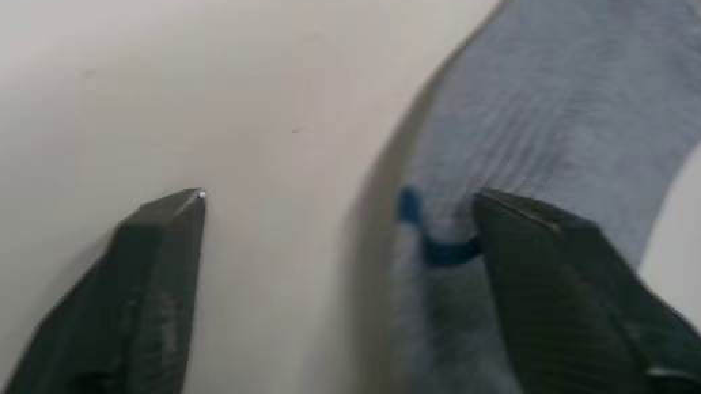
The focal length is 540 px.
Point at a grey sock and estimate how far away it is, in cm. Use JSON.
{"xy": [578, 103], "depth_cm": 12.5}
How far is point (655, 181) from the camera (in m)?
0.139
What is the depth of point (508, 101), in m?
0.118
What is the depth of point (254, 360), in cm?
9.9
